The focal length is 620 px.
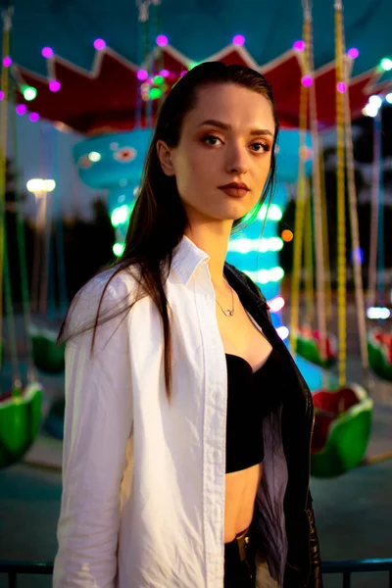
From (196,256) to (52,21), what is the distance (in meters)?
2.99

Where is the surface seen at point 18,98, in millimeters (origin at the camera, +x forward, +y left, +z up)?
(4172, 1190, 1308)

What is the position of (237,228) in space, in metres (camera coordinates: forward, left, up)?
(1.35, -0.09, 0.14)

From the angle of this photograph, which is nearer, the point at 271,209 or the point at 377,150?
the point at 271,209

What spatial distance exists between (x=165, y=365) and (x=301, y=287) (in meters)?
21.3

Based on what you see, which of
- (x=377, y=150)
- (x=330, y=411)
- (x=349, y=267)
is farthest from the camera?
(x=349, y=267)

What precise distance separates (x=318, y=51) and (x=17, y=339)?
8.13 metres

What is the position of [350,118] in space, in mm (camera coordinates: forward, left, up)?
(4406, -1090, 1243)

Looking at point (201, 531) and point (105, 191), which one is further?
point (105, 191)

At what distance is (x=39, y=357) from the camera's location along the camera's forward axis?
6441 millimetres

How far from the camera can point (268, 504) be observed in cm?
119

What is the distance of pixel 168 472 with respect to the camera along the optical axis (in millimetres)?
923

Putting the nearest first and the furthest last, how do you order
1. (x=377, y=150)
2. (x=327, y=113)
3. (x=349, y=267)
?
(x=327, y=113)
(x=377, y=150)
(x=349, y=267)

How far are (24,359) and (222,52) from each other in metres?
6.14

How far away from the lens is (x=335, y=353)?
6.46m

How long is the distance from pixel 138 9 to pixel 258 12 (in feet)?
2.15

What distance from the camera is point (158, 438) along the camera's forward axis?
91cm

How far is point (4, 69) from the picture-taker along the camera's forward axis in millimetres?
3576

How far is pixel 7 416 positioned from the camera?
137 inches

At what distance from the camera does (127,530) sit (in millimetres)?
919

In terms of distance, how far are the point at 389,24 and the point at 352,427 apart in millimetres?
2299

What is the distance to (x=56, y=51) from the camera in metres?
3.75

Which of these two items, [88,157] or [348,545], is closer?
[348,545]
